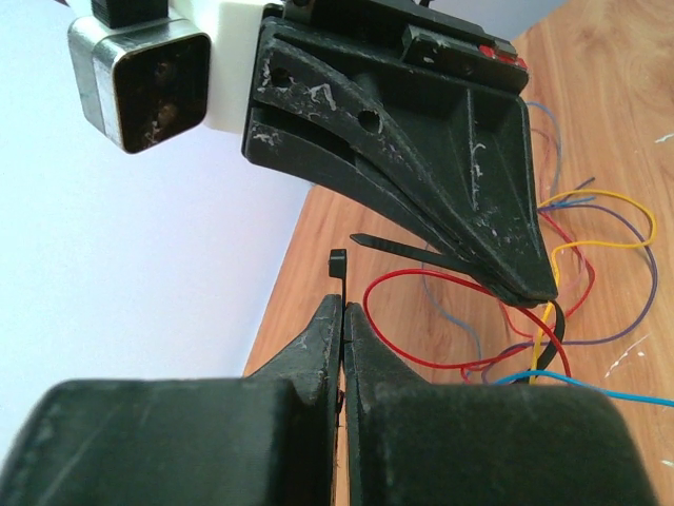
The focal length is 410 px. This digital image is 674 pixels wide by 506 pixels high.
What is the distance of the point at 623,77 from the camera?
34.2 cm

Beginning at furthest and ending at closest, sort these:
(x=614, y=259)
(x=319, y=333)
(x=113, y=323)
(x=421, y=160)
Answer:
(x=113, y=323)
(x=614, y=259)
(x=421, y=160)
(x=319, y=333)

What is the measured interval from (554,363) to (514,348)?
0.096ft

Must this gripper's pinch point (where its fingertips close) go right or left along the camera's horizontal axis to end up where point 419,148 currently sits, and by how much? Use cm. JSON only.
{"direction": "right", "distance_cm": 2.7}

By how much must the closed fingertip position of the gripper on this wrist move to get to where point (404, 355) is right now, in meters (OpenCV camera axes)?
(0.053, 0.066, 0.204)

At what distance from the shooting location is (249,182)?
746 millimetres

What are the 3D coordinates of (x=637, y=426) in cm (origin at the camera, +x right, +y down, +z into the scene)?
(14.7, 8.5, 20.4)

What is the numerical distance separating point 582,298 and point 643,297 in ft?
0.11

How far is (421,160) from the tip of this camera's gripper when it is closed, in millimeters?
58

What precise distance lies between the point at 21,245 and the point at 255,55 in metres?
0.48

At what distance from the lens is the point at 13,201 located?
1.599 ft

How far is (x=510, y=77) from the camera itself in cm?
15.3

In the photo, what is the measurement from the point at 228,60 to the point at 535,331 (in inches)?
9.63

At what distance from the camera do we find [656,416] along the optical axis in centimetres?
20.0

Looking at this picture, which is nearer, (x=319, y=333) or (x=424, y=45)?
(x=319, y=333)

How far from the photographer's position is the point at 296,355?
0.300 ft

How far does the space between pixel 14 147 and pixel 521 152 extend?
606mm

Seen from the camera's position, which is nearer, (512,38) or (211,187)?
(512,38)

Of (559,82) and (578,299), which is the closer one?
(578,299)

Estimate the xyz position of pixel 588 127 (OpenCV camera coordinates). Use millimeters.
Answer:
(205, -109, 341)

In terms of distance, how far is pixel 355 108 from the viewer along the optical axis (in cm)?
13.4

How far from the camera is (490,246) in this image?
0.427 ft

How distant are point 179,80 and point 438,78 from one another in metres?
0.10

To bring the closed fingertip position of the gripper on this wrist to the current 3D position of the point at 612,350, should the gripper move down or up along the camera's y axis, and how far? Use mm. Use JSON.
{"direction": "down", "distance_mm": 35}

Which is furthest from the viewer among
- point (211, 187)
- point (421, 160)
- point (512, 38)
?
point (211, 187)

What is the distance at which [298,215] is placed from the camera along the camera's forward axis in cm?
80.3

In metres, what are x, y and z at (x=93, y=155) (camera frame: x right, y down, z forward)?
(-0.352, -0.142, 0.573)
